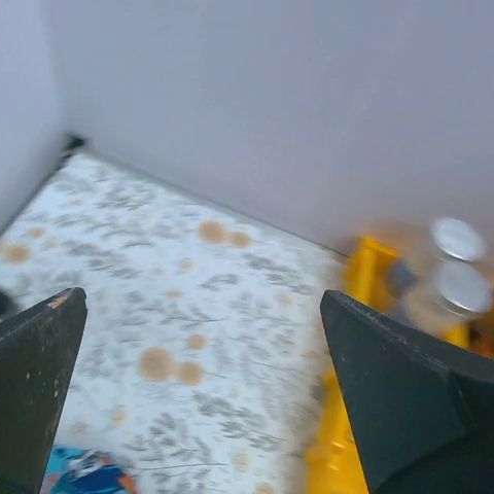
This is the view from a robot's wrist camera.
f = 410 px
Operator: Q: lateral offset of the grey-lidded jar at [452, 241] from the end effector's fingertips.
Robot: Right: 26.4 centimeters.
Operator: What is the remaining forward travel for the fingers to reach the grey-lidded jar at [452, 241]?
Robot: 20.3 centimeters.
